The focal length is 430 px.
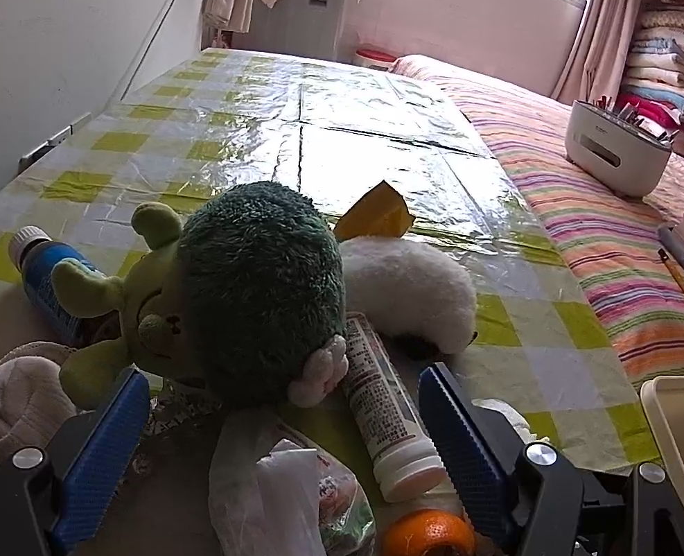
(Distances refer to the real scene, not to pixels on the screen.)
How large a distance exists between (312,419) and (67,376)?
11.9 cm

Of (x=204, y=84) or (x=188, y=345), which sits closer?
(x=188, y=345)

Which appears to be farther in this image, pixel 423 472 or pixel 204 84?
pixel 204 84

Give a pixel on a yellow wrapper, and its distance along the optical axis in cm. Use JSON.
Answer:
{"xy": [378, 214], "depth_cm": 28.2}

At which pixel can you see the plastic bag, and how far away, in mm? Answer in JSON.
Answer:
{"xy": [278, 521], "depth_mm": 96}

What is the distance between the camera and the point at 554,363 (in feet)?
0.90

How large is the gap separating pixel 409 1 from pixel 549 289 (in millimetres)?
2532

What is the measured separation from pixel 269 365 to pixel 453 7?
9.178ft

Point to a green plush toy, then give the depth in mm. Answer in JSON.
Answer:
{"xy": [242, 287], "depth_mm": 142}

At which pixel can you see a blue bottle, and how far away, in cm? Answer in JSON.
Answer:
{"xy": [41, 269], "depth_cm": 18.7}

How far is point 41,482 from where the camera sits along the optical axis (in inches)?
2.33

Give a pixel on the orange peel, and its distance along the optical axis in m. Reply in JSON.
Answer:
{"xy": [425, 549], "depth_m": 0.131}

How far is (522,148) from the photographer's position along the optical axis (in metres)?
0.68

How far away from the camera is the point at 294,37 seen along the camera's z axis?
1.82 meters

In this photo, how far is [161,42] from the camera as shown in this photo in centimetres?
102.6

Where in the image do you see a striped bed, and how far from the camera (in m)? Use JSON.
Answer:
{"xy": [599, 263], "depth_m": 0.424}

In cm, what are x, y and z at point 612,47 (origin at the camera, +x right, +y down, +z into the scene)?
(182.5, -143.0, 205.1)

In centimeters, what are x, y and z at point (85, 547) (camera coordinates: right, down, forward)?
(-9.9, 11.3, 12.4)

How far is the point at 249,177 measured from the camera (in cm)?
39.4

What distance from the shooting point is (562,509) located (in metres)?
0.06

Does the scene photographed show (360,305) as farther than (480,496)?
Yes

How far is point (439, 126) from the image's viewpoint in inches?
25.89

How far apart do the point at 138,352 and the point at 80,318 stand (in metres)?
0.05
